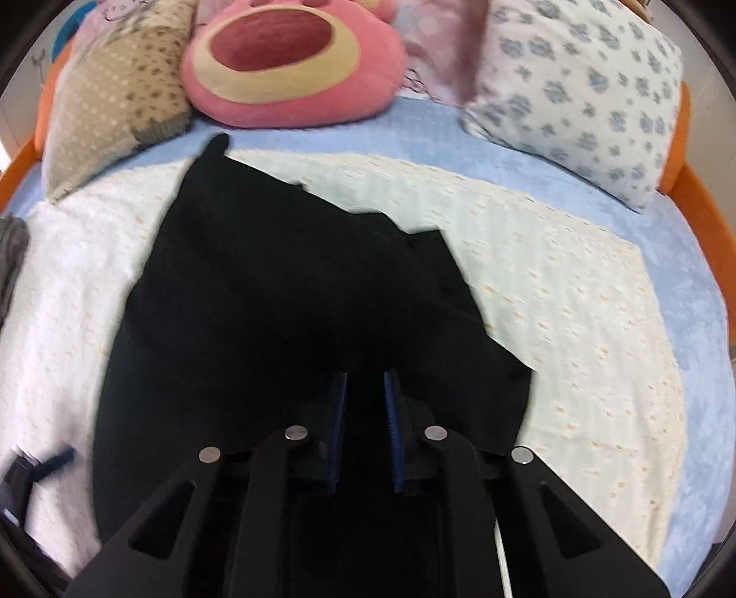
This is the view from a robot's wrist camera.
Input: What depth would a depth sensor at the camera report for point column 212, row 254? (Unit: centimeters)
Output: 15.3
Input: What depth would a depth sensor at the camera report for point column 422, row 197? (Unit: centimeters)
Output: 25.2
Input: What depth would a depth sensor at the camera report for point column 155, row 404? (Unit: centimeters)
Output: 12.5
Input: What depth would a depth sensor at the camera report for point column 401, row 174? (Unit: centimeters)
Output: 26.6
Input: What depth would a depth sensor at the camera report for point column 170, row 414? (Unit: centimeters)
Output: 12.4
Input: What depth would a depth sensor at the camera report for point column 289, row 459? (Unit: centimeters)
Output: 6.7
